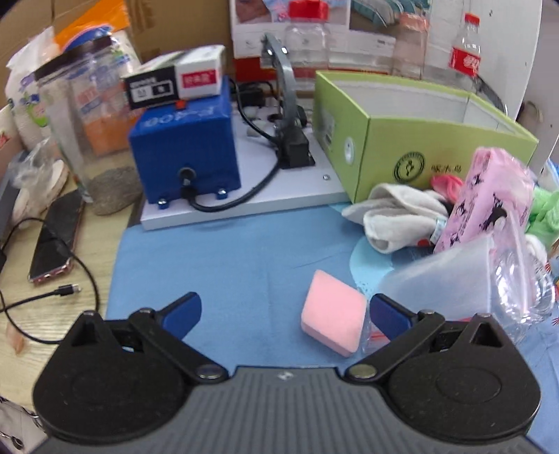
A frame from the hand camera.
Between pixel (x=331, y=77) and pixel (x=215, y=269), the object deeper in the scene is pixel (x=331, y=77).
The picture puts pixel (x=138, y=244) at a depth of 220 mm.
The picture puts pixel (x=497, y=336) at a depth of 65 mm.
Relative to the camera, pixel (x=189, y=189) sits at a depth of 232 mm.
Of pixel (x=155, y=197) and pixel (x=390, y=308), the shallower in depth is pixel (x=390, y=308).
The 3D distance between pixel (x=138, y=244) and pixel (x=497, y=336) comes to 269 mm.
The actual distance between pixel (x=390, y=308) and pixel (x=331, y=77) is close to 281 mm.
